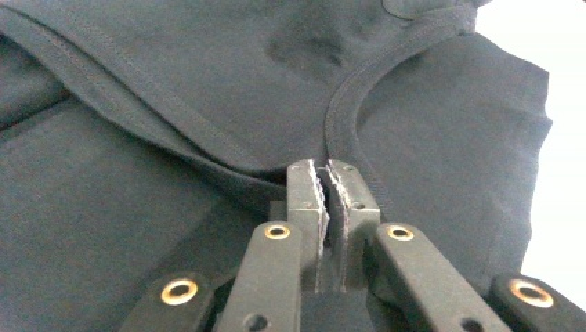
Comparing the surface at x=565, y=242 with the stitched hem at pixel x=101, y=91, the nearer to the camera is the stitched hem at pixel x=101, y=91.
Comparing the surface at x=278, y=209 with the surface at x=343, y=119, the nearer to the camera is the surface at x=278, y=209.
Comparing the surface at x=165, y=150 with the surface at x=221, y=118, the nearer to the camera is the surface at x=165, y=150.
